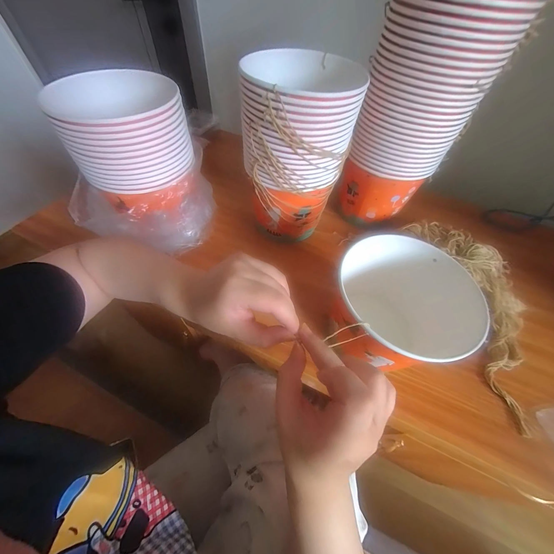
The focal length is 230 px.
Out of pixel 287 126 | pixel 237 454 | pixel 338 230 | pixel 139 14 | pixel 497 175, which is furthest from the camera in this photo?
pixel 139 14

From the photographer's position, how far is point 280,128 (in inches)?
11.18

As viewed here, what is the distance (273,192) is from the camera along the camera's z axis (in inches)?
14.62

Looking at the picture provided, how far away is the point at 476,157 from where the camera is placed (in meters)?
0.63

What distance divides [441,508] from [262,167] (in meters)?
1.25

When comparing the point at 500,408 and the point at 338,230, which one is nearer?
the point at 500,408

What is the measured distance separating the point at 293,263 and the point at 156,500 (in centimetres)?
37.6

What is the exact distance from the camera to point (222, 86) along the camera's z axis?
31.38 inches

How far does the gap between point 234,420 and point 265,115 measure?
0.47 meters

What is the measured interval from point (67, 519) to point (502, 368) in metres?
0.55

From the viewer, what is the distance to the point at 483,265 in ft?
1.22

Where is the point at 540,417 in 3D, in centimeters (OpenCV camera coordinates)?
(35.9, 19.0, 31.9)

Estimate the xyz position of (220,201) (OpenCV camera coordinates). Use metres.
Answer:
(-0.129, -0.174, 0.541)

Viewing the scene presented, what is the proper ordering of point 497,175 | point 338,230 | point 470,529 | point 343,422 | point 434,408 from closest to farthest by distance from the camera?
point 343,422 → point 434,408 → point 338,230 → point 497,175 → point 470,529

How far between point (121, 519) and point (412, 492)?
1.03 m

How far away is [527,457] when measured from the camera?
292 millimetres

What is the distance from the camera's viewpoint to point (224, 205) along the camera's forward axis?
21.02 inches

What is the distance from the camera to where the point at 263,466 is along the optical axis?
1.098 ft

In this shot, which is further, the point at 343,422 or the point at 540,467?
the point at 540,467

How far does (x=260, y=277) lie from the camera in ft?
0.69

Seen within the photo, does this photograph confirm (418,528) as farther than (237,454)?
Yes

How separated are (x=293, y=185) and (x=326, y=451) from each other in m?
0.32

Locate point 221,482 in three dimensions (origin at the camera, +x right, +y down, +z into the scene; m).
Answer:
(-0.098, 0.366, 0.418)
